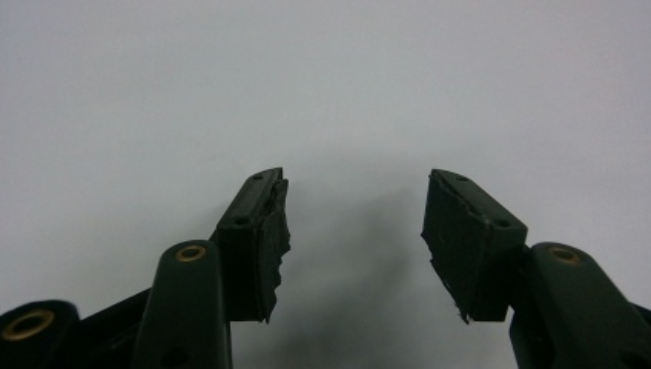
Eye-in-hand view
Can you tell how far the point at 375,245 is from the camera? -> 4.7 in
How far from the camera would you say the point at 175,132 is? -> 5.7 in
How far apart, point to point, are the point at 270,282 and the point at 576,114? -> 6.0 in
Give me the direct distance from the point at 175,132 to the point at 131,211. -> 1.5 in
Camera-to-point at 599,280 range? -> 2.4 in
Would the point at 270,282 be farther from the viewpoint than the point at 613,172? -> Nope
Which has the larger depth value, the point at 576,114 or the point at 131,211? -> The point at 576,114
